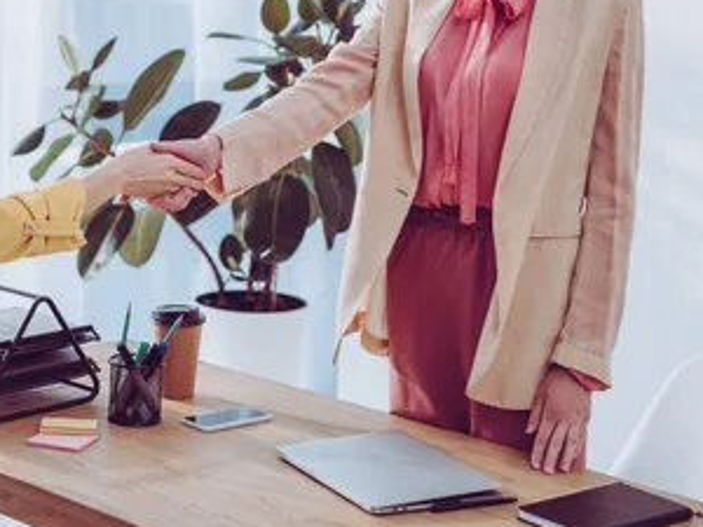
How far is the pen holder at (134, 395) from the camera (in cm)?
206.6
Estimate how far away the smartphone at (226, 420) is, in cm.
210.4
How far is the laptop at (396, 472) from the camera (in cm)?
188.7
